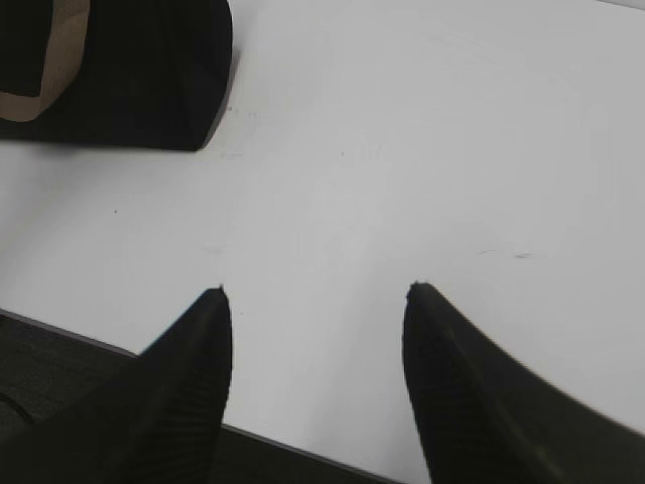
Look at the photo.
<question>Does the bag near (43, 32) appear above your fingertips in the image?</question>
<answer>Yes.</answer>
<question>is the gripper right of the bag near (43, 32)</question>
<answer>Yes.</answer>
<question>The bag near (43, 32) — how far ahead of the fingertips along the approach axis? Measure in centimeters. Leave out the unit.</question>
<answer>29.5</answer>
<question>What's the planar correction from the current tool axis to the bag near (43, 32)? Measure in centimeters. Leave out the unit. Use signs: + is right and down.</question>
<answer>-19.6, -5.0</answer>
